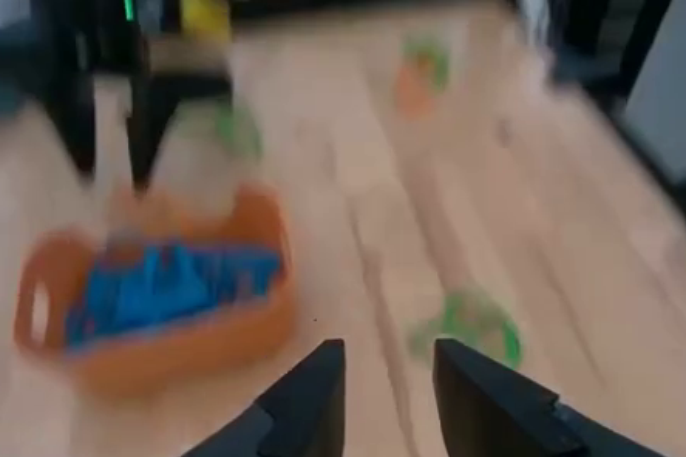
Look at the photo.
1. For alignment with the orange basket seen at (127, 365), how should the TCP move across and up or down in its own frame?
left: 12.9 cm, down: 7.9 cm
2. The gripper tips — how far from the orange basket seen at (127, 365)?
20.6 cm
